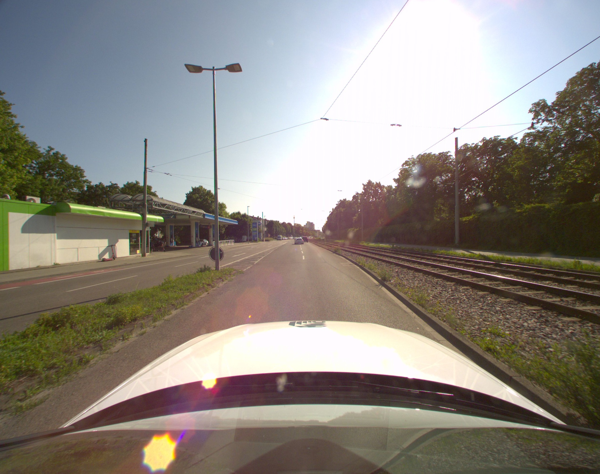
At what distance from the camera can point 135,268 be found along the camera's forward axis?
13407mm

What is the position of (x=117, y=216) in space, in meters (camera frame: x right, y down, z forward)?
(-14.83, -1.47, 17.86)

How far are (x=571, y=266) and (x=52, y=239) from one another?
26760 mm

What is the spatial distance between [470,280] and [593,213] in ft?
35.5

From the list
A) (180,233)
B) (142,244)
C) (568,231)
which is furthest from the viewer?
(180,233)

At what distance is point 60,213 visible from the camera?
48.3 feet

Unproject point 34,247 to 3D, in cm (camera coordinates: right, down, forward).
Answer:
(-1570, 67, 1306)

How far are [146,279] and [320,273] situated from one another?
694 centimetres

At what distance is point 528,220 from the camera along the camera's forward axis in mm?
15068

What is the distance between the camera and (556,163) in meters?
18.9

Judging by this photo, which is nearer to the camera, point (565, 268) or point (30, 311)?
point (30, 311)

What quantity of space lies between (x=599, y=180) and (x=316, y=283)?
28512 mm

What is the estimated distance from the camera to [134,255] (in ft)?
69.3

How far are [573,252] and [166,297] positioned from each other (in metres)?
19.4

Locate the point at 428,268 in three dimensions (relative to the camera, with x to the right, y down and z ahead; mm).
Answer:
(5718, 1503, 10342)

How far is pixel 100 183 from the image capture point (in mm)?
47059

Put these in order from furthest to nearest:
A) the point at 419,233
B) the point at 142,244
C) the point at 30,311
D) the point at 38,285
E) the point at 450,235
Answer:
the point at 419,233
the point at 450,235
the point at 142,244
the point at 38,285
the point at 30,311

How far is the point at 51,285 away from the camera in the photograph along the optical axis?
8.41 metres

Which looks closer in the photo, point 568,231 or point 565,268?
point 565,268

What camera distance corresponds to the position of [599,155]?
1847 centimetres

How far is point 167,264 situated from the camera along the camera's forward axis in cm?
1479

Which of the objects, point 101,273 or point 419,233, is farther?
point 419,233

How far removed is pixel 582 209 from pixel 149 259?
29.3 metres
